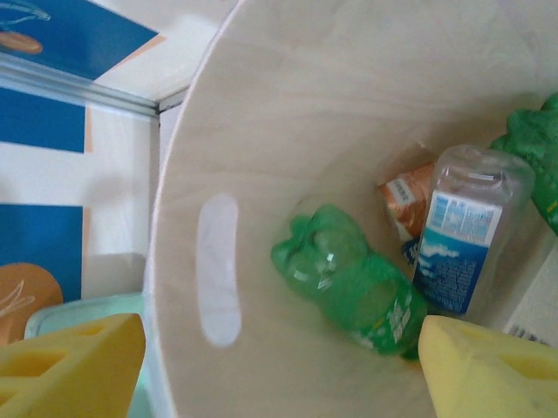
(1) The orange wrapper seen at (405, 196) and the blue-labelled bottle seen at (466, 230): which one is farther from the gripper's fingertips?
Solution: orange wrapper
(2) Say right or left: where are the gripper jaws relative to the bin seen at (305, 104) in the photo?
Solution: left
(3) State whether the fingertips appear to the right or left of the crushed green bottle seen at (349, 288) in the image.
Solution: left
